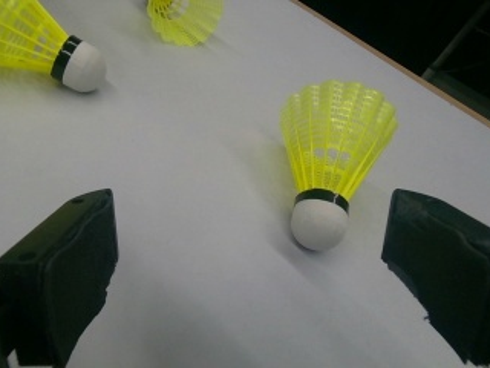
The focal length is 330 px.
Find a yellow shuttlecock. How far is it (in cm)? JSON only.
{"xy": [337, 118], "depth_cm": 16.6}
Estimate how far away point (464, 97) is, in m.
1.45
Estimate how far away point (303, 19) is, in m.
0.41
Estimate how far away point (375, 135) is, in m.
0.17
